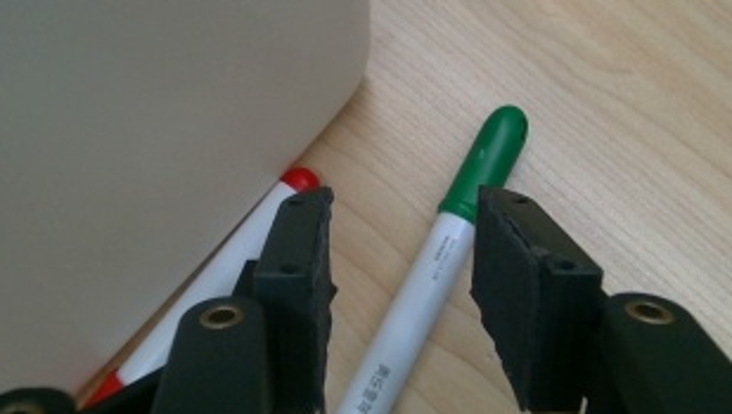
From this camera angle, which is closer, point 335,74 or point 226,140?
point 226,140

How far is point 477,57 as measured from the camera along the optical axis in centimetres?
20.1

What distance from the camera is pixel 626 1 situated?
0.205 m

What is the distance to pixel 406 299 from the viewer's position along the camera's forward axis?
163mm

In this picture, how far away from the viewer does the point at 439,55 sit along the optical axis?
0.203 metres

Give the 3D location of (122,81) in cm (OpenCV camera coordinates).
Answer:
(-4.2, -2.2, 8.8)

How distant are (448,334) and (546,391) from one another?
0.311ft

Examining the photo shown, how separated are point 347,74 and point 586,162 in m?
0.092

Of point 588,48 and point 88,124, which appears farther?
point 588,48

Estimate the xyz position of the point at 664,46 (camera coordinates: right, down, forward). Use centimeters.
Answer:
(11.6, -6.3, 19.9)

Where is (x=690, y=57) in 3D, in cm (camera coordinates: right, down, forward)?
(12.5, -5.7, 19.6)

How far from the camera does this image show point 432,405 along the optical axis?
16.7 cm

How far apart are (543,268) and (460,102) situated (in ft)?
0.432

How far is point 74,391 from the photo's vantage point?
0.505 feet

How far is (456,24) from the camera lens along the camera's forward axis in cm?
20.6

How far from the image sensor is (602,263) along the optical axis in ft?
0.578

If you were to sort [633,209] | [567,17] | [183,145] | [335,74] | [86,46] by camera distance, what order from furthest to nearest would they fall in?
[567,17] → [633,209] → [335,74] → [183,145] → [86,46]

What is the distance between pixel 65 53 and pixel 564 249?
0.080 metres

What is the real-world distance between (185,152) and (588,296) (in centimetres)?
9.0

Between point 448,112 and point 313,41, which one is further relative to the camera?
point 448,112

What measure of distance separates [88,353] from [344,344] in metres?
0.077

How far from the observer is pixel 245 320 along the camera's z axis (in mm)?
69

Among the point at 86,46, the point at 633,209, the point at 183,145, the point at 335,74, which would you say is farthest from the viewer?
the point at 633,209
